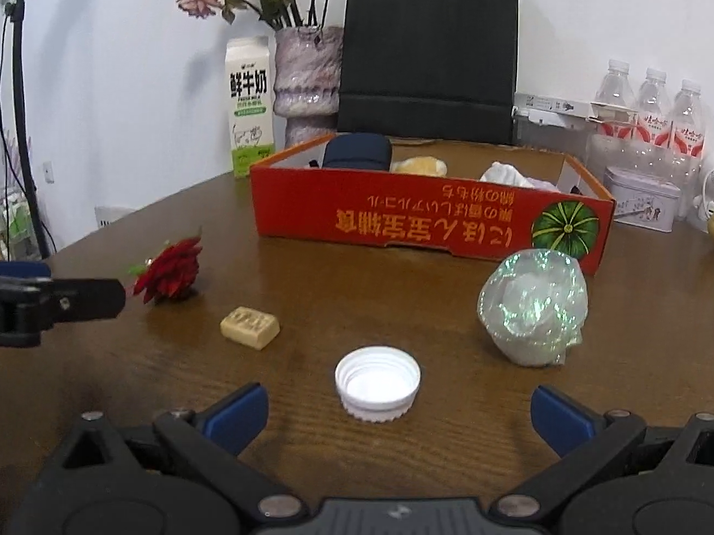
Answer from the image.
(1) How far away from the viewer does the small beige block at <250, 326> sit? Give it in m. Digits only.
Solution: 0.232
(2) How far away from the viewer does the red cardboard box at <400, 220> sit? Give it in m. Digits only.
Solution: 0.345
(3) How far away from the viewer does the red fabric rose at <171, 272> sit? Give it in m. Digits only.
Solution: 0.258
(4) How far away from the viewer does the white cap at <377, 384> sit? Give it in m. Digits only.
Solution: 0.190
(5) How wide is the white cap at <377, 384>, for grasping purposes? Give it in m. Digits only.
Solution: 0.041
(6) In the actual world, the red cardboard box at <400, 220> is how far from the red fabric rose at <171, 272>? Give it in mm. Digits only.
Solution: 192
